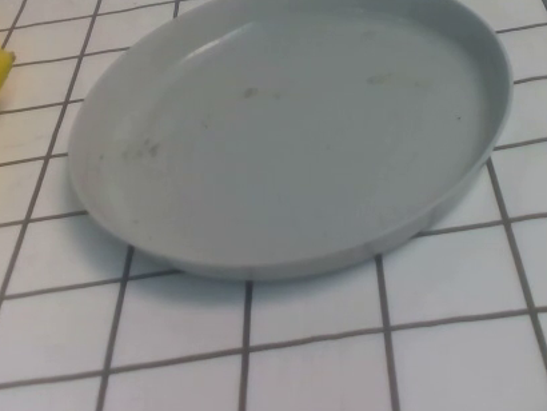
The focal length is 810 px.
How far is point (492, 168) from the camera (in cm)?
32.2
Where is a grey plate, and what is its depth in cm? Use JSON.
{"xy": [287, 120], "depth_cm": 36.2}
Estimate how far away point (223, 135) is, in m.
0.361
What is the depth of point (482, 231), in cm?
29.9
